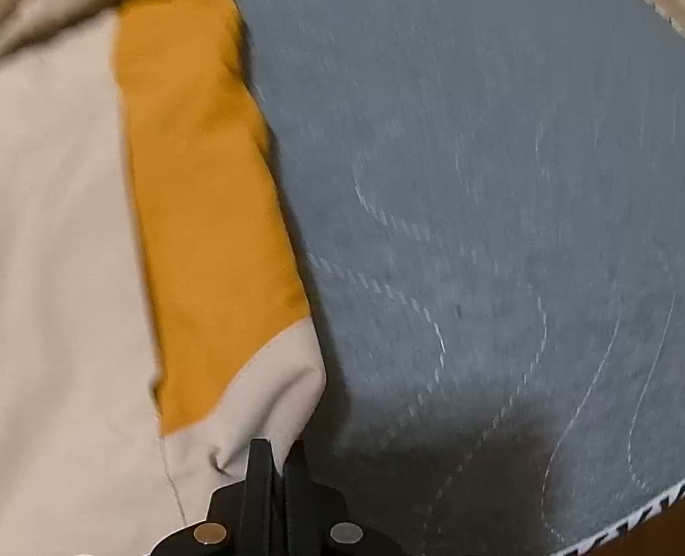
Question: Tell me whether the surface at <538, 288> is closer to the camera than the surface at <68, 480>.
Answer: No.

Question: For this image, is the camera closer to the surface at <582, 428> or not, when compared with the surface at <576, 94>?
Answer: Yes.

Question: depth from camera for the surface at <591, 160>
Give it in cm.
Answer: 20.8 cm.

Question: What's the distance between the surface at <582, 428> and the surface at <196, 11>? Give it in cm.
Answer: 32.5 cm.

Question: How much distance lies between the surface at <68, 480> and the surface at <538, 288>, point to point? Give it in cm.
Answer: 21.7 cm.

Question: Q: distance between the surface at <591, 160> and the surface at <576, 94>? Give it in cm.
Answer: 6.2 cm.

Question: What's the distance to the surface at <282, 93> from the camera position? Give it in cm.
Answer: 21.4 cm.

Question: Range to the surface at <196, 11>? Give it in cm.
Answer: 22.9 cm.

